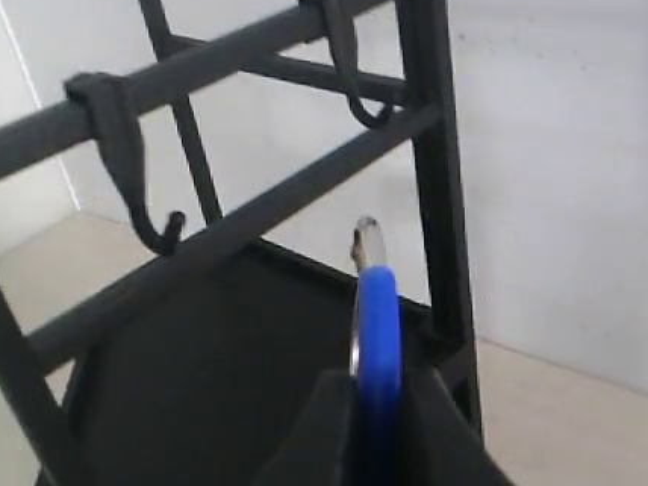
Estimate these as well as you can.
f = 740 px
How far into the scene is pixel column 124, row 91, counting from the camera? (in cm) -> 22.1 cm
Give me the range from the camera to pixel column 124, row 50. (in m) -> 0.788 m
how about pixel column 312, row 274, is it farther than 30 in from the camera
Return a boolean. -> False
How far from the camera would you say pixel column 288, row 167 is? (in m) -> 0.727 m
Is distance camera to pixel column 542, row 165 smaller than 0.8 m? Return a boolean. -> True
